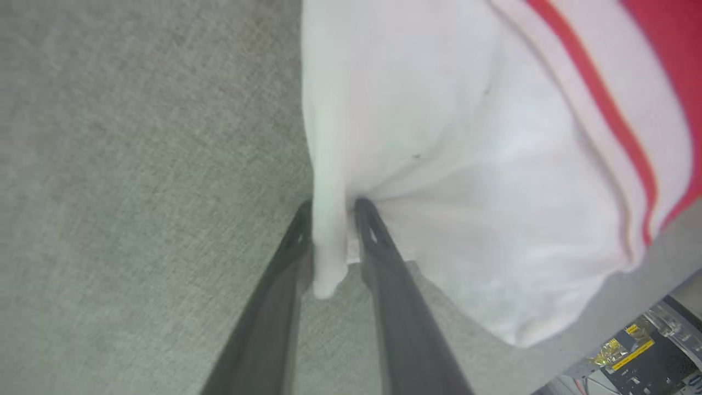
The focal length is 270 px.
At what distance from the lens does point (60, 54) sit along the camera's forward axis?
7.5 cm

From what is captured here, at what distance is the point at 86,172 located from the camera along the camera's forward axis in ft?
0.290

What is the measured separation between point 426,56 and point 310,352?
0.418 feet

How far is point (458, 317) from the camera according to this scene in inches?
4.67

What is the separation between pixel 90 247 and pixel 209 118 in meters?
0.075

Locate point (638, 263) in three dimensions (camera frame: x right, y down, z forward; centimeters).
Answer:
(12.9, 3.4, 11.3)

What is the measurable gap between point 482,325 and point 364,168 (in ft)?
0.307

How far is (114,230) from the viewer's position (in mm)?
96

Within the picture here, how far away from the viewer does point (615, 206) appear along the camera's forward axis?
9.8 cm

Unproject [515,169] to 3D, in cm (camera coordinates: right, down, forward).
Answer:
(5.6, -0.7, 9.1)

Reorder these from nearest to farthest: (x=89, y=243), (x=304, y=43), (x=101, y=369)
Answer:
1. (x=304, y=43)
2. (x=89, y=243)
3. (x=101, y=369)

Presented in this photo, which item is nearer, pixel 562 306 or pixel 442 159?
pixel 442 159

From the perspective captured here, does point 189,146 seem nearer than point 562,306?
Yes

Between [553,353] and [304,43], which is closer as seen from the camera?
[304,43]

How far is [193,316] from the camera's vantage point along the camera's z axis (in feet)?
0.363

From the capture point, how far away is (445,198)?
95 millimetres

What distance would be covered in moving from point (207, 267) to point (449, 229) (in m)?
0.093

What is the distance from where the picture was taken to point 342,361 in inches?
4.87

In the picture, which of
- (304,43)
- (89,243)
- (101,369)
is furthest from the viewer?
(101,369)

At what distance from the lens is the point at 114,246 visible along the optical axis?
0.099 m

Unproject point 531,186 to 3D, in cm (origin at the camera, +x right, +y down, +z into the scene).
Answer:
(6.4, -0.1, 9.4)

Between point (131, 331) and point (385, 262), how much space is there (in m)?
0.125

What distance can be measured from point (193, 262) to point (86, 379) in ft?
0.377
